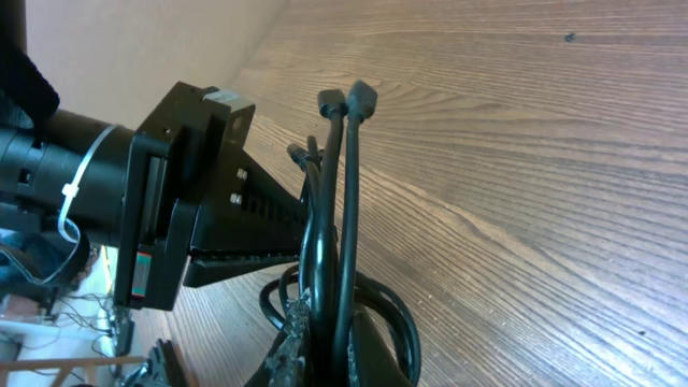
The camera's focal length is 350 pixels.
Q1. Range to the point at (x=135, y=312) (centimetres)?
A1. 61.6 centimeters

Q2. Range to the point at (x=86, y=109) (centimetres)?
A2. 67.9 centimeters

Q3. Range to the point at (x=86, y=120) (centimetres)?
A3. 15.4 centimeters

